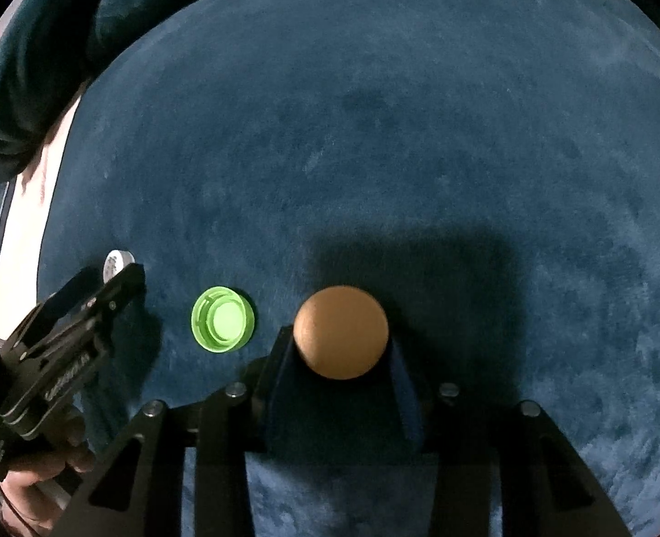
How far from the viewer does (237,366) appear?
0.141m

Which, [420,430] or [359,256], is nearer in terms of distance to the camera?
[420,430]

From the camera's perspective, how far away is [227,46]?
19.7 cm

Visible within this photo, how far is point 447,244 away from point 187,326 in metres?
0.151

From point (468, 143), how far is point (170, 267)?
0.635 feet

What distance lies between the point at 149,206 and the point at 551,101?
0.971 ft

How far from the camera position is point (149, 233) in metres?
0.176

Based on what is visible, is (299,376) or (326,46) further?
(326,46)

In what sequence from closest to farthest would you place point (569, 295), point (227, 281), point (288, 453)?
point (569, 295), point (288, 453), point (227, 281)

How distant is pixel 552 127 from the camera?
0.113 metres

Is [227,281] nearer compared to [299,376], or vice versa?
[299,376]

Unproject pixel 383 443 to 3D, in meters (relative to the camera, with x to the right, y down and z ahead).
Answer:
(0.025, 0.082, 0.113)

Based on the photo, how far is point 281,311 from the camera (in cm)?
13.9

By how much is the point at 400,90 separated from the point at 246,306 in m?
0.153

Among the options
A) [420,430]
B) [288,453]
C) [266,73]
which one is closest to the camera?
[420,430]

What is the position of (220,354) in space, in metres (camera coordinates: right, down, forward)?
(-0.062, 0.048, 0.145)

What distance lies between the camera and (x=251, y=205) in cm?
15.5

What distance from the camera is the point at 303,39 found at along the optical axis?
17.3cm

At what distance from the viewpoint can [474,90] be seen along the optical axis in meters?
0.130

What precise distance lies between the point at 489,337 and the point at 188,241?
7.00 inches

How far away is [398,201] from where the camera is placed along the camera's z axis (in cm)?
13.2

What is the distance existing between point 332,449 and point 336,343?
0.202 feet

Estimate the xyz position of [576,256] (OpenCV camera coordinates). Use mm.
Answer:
(125, -6, 102)
